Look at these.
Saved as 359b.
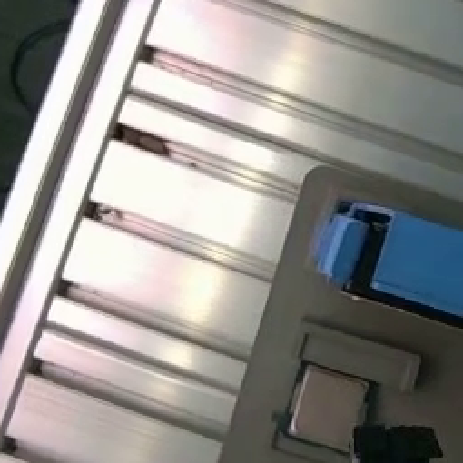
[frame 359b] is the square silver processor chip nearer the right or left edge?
right
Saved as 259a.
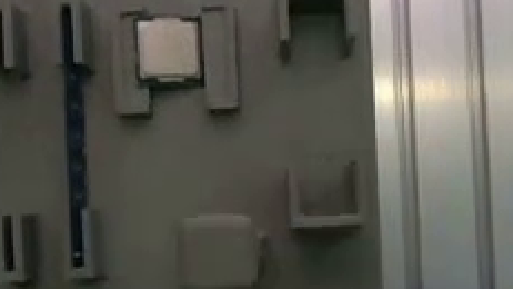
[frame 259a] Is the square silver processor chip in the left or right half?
left
